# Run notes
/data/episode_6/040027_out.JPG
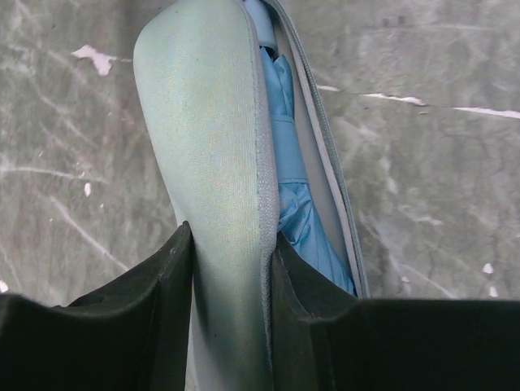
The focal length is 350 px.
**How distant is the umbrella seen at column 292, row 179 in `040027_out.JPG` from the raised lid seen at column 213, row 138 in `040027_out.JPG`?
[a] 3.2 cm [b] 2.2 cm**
a

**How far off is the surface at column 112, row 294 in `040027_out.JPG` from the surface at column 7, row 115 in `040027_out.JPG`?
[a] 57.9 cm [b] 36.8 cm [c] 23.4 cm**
c

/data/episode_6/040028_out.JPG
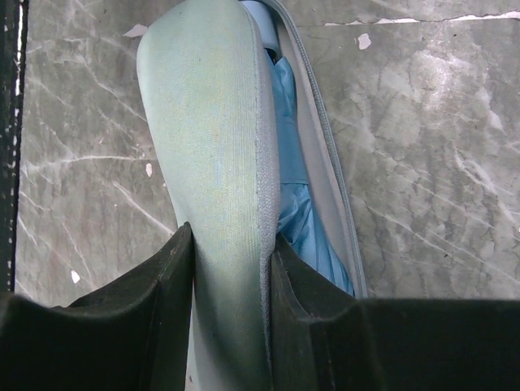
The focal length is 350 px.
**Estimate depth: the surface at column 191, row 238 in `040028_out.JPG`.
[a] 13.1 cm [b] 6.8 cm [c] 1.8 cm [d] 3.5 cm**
a

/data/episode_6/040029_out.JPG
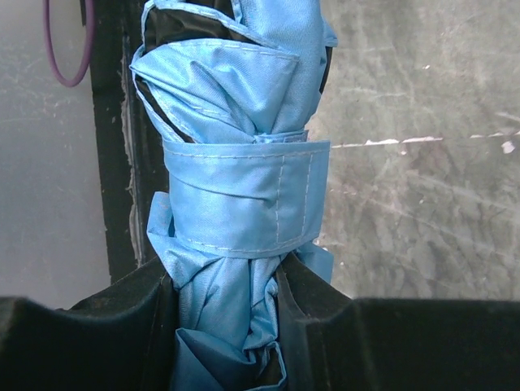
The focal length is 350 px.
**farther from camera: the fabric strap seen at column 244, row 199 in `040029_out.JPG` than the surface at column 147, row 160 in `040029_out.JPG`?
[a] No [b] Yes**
a

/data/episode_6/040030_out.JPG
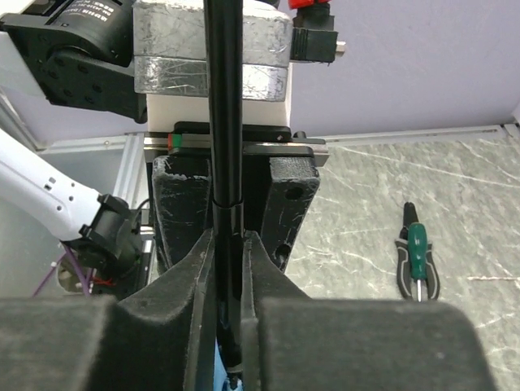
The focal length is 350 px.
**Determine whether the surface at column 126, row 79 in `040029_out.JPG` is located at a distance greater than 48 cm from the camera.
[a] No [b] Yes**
a

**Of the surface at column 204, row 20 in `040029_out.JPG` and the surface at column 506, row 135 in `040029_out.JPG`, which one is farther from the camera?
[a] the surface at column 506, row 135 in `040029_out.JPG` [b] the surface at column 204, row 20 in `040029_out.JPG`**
a

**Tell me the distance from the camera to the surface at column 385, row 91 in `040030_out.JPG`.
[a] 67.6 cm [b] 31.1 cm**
a

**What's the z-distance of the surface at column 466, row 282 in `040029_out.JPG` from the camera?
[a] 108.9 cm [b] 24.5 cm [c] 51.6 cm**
b

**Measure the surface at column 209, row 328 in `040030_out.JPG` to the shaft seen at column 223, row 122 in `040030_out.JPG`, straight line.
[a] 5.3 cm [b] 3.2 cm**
a

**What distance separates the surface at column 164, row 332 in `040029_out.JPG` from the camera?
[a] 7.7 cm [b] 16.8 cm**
a

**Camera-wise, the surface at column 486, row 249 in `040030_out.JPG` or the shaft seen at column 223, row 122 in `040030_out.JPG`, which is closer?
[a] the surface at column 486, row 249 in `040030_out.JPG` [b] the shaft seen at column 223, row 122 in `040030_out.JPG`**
b

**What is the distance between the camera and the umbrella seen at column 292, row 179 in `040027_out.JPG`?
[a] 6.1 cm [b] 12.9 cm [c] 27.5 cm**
b

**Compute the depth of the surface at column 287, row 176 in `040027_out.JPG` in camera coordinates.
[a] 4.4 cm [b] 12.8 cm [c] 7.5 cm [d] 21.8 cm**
b

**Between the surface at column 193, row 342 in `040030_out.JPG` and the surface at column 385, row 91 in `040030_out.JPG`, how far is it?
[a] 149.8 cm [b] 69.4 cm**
b

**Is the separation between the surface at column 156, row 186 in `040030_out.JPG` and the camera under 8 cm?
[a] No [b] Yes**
a

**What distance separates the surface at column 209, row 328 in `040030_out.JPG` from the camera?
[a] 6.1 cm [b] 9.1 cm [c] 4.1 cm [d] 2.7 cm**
b

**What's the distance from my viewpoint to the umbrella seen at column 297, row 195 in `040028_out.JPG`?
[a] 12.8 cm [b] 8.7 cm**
a

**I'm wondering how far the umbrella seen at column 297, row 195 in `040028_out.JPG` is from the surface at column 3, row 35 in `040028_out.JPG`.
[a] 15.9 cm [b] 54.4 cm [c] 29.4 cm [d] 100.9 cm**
c

